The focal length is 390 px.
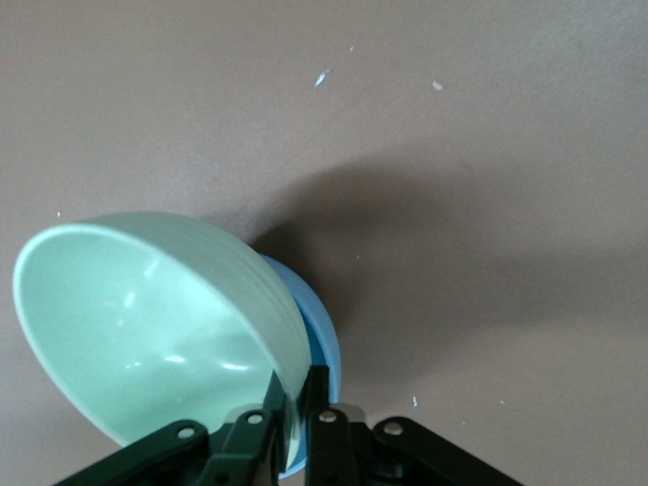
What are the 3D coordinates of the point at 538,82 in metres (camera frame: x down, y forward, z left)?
(-0.070, 0.168, -0.091)

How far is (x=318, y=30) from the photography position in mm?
194

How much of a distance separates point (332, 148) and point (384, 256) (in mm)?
65

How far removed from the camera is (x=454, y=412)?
0.743 ft

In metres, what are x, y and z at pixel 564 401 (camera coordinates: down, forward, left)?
(0.082, 0.202, -0.124)

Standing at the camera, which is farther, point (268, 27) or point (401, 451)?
point (268, 27)

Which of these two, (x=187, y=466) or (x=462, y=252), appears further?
(x=462, y=252)

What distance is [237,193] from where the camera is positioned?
236 millimetres

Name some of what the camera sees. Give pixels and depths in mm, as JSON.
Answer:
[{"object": "green bowl", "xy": [151, 325], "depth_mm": 186}, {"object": "blue bowl", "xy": [321, 339], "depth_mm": 177}]

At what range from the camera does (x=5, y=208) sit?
1.044ft

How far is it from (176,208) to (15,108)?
0.497ft

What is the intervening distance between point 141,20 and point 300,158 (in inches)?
4.97

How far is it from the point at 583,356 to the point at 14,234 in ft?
1.363

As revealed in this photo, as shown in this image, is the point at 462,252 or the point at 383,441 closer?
the point at 383,441

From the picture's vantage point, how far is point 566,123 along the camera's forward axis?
168mm

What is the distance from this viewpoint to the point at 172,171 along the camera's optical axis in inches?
9.78

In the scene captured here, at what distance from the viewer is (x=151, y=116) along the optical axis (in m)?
0.243

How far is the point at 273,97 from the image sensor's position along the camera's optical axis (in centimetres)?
21.1
